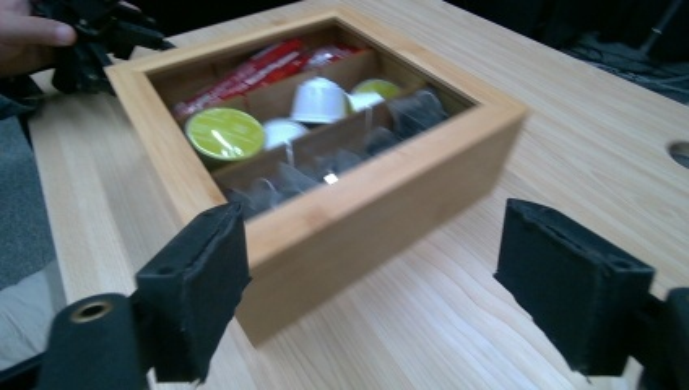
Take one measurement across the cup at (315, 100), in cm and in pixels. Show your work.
Real size: about 4.2 cm
Edge pixels: (293, 100), (345, 100)
Size in the image = 345 - 293 = 52 px
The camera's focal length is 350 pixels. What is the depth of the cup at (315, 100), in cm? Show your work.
Depth = focal length * real size / size in the image = 350 * 4.2 / 52 = 28.3 cm
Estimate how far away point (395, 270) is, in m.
0.257
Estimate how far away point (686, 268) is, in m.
0.259
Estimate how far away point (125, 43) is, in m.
0.383
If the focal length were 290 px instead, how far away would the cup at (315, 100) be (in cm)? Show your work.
Depth = focal length * real size / size in the image = 290 * 4.2 / 52 = 23.4 cm
